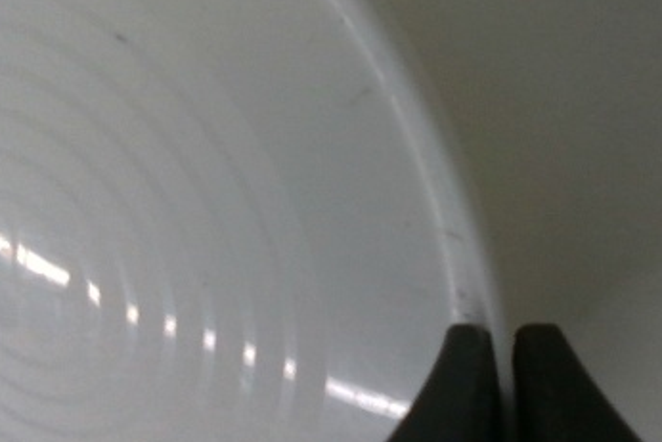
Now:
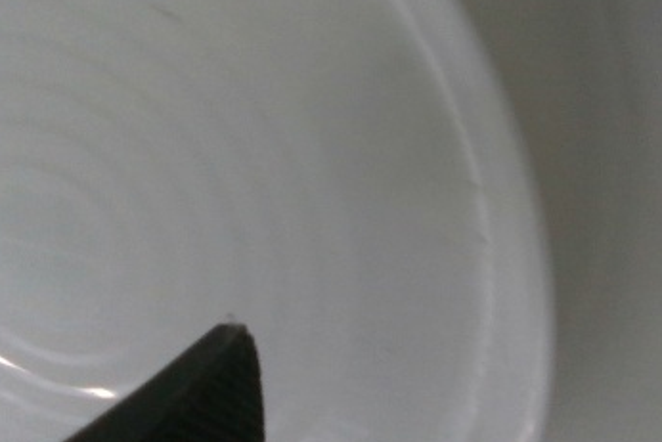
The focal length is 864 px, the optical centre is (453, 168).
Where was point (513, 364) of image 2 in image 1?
hidden
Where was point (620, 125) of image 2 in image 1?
out of view
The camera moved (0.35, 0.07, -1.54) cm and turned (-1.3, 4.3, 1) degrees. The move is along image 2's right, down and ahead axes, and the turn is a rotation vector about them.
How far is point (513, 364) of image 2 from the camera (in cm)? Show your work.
Same point in image 1: hidden, so can't triangulate
Depth ≈ 15.0 cm
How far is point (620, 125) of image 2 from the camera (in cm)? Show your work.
Same point in image 1: out of view, so can't triangulate
Depth ≈ 13.4 cm
